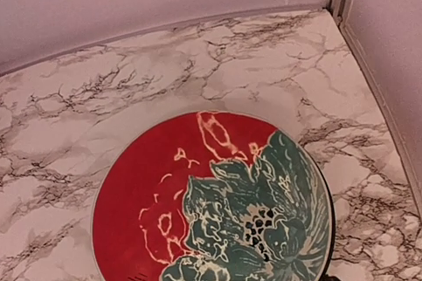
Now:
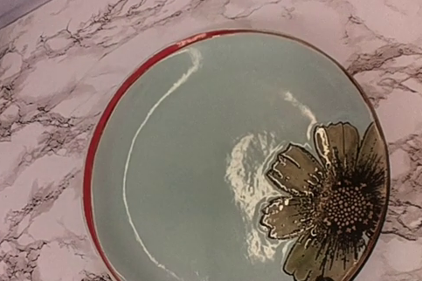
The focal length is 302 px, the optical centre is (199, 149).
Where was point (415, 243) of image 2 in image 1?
[358, 265]
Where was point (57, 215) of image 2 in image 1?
[56, 260]
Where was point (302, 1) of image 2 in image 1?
[265, 86]
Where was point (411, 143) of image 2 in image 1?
[350, 193]
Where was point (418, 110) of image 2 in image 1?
[354, 168]
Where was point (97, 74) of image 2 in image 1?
[92, 138]
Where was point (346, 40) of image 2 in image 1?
[299, 118]
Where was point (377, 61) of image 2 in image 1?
[322, 134]
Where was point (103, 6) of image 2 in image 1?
[94, 76]
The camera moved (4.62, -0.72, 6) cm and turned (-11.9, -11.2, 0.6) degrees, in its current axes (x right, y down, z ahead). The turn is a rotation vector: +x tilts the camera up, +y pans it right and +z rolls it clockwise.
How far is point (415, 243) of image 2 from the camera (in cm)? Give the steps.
In image 1: (358, 265)
Lens distortion: too large to triangulate
Depth by eye: about 16.7 cm
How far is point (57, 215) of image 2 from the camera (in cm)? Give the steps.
In image 1: (56, 260)
Lens distortion: too large to triangulate
Depth by eye: about 26.9 cm
